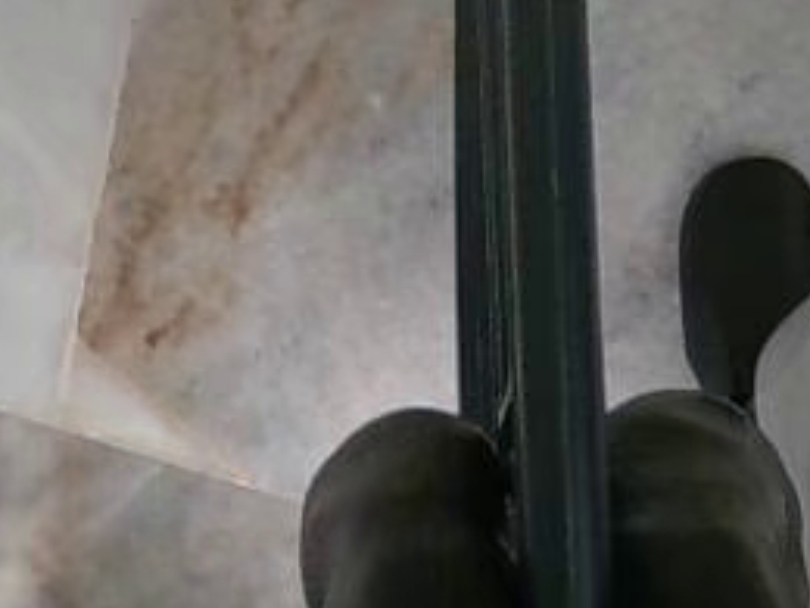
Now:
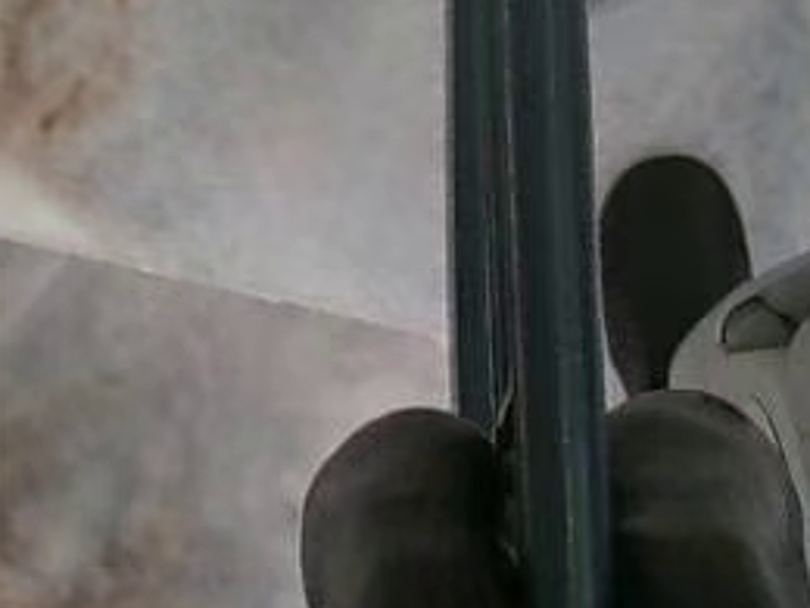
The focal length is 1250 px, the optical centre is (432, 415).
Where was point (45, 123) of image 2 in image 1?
[150, 338]
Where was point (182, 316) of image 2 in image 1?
[270, 529]
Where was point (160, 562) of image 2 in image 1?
out of view
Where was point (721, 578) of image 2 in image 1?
on the gripper
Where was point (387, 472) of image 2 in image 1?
on the gripper
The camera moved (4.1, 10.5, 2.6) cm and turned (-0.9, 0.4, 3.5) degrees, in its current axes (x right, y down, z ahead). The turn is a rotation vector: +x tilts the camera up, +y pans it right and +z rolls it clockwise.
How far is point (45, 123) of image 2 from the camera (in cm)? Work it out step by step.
In image 1: (150, 338)
Lens distortion: small
Corrected for the turn = (150, 338) rotated by (0.9, -0.4, -3.5) degrees = (136, 336)
Parallax in y = 336 − 123 = 213 px
Pixels from centre = 336 − 415 = -79 px
Depth = (focal length × move down − pixels from centre × move ahead) / parallax = (1250 × 10.5 − (-79) × 2.6) / 213 = (13125 − (-205.4)) / 213 = 13330.4 / 213 = 62.6 cm
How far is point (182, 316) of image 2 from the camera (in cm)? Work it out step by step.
In image 1: (270, 529)
Lens distortion: small
Corrected for the turn = (270, 529) rotated by (0.9, -0.4, -3.5) degrees = (268, 519)
Parallax in y = 519 − 316 = 203 px
Pixels from centre = 519 − 415 = 104 px
Depth = (focal length × move down − pixels from centre × move ahead) / parallax = (1250 × 10.5 − 104 × 2.6) / 203 = (13125 − 270.4) / 203 = 12854.6 / 203 = 63.3 cm
